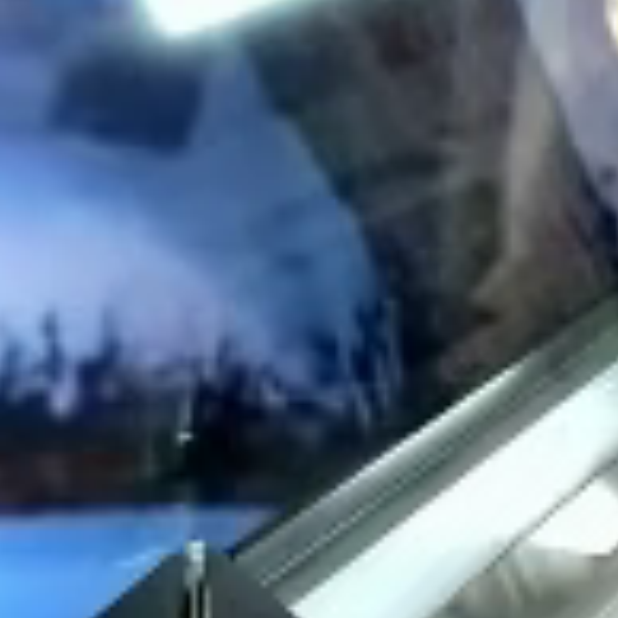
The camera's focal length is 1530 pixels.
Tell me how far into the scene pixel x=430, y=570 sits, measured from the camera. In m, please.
Around 0.659 m.
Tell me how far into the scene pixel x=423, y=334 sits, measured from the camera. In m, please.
Around 0.720 m.
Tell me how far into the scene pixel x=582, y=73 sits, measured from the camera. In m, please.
Around 0.856 m.
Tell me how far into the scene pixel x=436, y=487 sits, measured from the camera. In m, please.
Around 0.679 m.
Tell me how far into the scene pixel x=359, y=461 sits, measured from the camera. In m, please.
Around 0.672 m.
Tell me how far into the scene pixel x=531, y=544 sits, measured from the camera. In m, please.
Around 0.714 m.
